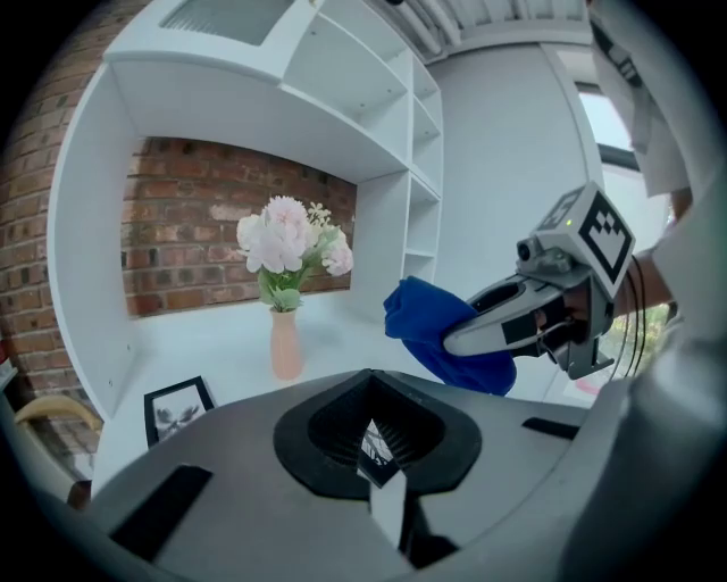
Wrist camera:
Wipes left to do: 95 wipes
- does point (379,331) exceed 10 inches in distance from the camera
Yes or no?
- Yes.
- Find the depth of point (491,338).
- ~4.4 inches.
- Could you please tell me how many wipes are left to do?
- There are 95 wipes left to do.
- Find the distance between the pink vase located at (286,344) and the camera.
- ~10.3 inches.
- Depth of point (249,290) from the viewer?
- ~18.5 inches.
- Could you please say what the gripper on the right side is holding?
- A blue cloth.
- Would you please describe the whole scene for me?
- A white desk with shelves above it stands against a brick wall, with a vase of pale flowers and a black-framed picture on its surface. On the right, a gripper with black-and-white markers holds a blue cloth. Part of another gripper fills the foreground, and there is a window on the far right.
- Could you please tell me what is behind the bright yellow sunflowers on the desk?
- The flowers are actually pale pink and white rather than yellow sunflowers, and there is a brick wall behind them.
